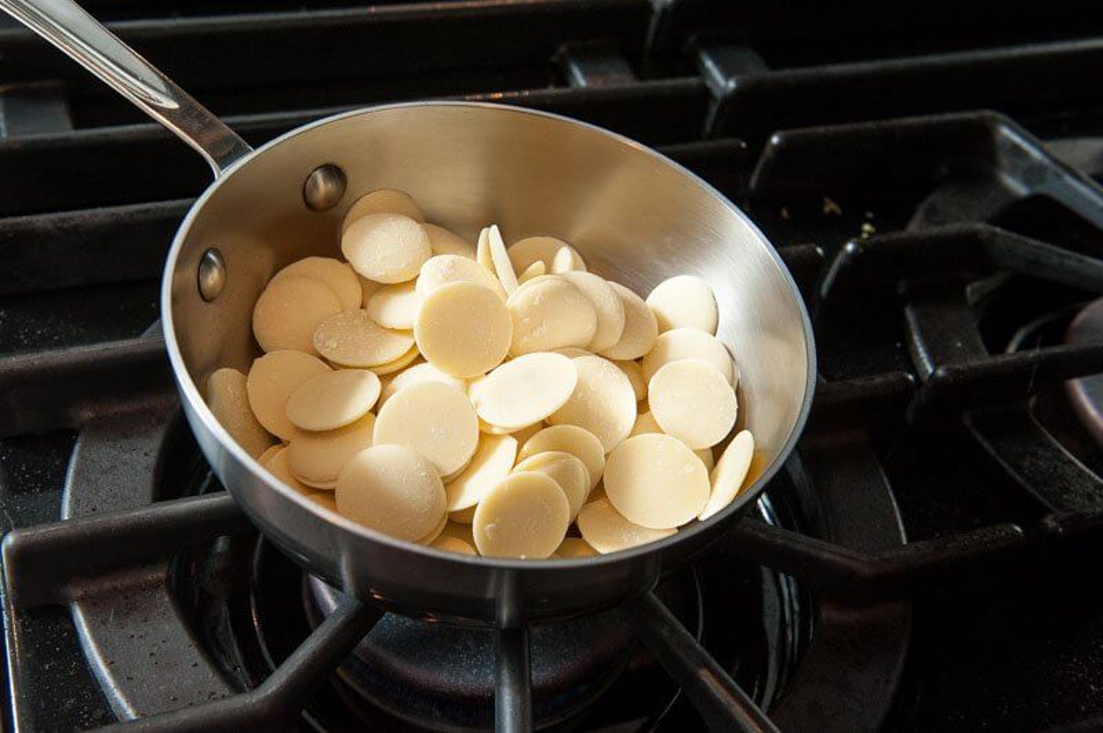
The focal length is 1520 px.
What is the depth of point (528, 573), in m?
0.366
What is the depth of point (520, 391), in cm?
45.8
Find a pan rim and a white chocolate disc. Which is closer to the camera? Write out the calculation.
Pan rim: pixel (414, 547), depth ~ 36.1 cm
White chocolate disc: pixel (392, 492), depth ~ 42.4 cm
Compare the depths: 36.1 < 42.4
Answer: pan rim
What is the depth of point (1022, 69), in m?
0.602
